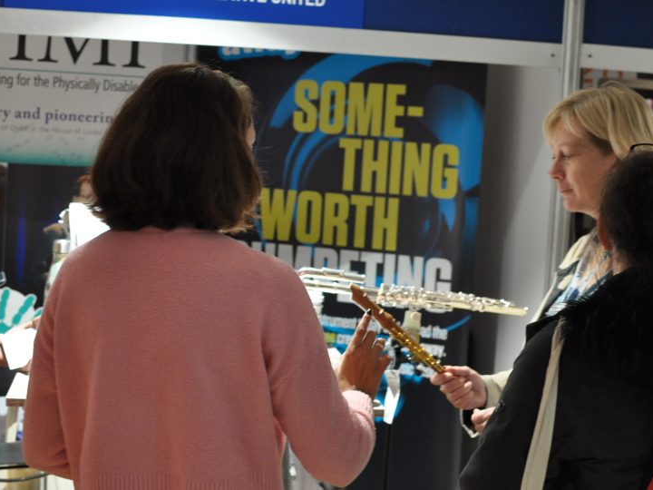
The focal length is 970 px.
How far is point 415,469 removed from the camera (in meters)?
4.84

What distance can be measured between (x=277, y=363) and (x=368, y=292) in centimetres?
182

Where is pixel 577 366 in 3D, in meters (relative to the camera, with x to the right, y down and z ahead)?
(0.47, 0.23, 1.83)

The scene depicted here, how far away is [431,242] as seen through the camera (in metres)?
4.75

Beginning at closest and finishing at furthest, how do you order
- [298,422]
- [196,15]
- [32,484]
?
[298,422] → [196,15] → [32,484]

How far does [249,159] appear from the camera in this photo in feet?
5.73

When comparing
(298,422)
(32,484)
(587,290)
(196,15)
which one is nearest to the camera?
(298,422)

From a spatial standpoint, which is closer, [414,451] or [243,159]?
[243,159]

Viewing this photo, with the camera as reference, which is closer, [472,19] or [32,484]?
[472,19]

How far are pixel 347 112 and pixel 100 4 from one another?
1.63m

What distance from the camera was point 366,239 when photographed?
479 centimetres

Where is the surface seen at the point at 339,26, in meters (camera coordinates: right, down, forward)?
(0.05, -0.79, 3.50)

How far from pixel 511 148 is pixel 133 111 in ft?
11.4

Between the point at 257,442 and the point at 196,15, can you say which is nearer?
the point at 257,442

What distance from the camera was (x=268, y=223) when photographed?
4853mm

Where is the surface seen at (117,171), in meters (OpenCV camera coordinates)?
(-0.37, -0.13, 1.70)

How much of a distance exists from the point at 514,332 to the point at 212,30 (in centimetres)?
214

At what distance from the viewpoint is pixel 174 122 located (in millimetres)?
1706

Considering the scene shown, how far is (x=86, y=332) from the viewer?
173 centimetres

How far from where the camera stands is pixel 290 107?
4813mm

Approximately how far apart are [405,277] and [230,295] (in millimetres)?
3137

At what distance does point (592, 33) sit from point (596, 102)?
2.62 feet

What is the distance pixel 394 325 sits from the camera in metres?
2.47
